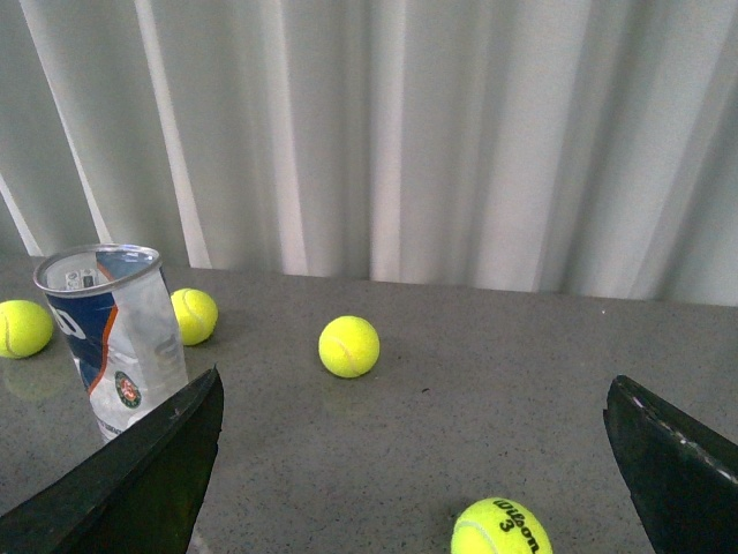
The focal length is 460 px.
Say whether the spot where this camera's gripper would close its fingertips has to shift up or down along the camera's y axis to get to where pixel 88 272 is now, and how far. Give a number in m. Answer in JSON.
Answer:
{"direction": "up", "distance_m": 0.030}

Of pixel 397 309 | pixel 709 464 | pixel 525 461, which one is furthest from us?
pixel 397 309

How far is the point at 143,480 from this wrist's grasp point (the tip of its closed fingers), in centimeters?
5.3

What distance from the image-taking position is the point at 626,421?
9.1cm

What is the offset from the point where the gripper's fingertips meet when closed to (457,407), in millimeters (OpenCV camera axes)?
(83, 108, 376)

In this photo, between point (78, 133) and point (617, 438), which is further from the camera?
point (78, 133)

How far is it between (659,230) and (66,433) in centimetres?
74.0

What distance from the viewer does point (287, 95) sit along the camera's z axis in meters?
0.57

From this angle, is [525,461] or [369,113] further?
[369,113]

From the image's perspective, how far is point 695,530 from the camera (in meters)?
0.07

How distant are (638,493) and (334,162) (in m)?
0.59

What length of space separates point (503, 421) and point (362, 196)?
1.191 feet

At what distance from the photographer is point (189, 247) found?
2.388ft

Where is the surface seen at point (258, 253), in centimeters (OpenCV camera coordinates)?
(-18.0, -4.8, 74.9)

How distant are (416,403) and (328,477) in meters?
0.12

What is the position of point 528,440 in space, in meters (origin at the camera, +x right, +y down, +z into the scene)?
(0.153, 0.151, 0.439)

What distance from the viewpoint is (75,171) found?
0.67 metres

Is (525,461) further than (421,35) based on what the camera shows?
No

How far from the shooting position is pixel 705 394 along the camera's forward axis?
498mm

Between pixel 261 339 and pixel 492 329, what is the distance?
0.30 m

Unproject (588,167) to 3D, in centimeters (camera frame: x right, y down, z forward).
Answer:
(29.2, -15.3, 60.8)

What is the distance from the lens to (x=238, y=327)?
1.972 feet

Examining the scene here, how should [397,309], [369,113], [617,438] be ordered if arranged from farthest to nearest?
[397,309], [369,113], [617,438]

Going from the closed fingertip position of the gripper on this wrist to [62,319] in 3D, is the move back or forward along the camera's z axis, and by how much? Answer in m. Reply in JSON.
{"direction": "forward", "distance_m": 0.221}

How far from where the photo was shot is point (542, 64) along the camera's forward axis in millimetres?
530

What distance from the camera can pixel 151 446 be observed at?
0.07m

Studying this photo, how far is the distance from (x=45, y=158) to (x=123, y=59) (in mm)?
216
